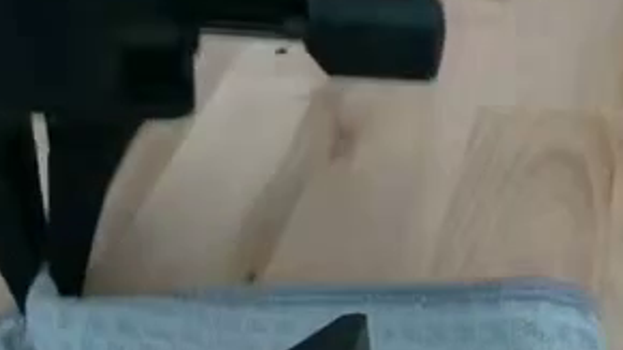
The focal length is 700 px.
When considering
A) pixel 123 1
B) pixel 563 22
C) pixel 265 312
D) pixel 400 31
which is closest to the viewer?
pixel 123 1

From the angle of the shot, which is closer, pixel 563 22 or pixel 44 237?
pixel 44 237

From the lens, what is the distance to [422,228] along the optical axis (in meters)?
0.20

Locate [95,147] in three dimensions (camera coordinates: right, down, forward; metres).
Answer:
(-0.049, -0.006, 0.176)

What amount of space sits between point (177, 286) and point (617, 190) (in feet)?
0.43

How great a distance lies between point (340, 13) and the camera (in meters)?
0.14

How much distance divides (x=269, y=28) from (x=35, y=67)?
57 mm

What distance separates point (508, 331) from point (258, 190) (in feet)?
0.30

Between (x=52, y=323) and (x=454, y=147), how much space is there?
0.12 m

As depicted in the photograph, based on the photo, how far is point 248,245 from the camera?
0.684 feet

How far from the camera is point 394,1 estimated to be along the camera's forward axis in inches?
5.72

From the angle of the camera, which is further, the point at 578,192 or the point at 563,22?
the point at 563,22

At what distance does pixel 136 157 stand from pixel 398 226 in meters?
0.09

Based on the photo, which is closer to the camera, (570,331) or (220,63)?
(570,331)

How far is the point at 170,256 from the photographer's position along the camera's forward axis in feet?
0.69

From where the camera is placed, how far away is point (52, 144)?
181 millimetres

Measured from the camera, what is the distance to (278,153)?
0.23m

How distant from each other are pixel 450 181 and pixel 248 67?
9.4 cm

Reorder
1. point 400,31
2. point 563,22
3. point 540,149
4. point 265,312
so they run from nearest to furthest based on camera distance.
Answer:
point 400,31, point 265,312, point 540,149, point 563,22

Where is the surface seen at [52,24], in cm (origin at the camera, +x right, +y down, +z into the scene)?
(-3.4, -2.0, 10.5)

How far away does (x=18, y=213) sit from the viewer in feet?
0.60

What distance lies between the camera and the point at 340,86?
0.824 feet

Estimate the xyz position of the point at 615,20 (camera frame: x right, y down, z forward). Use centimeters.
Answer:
(11.5, -6.0, 25.2)
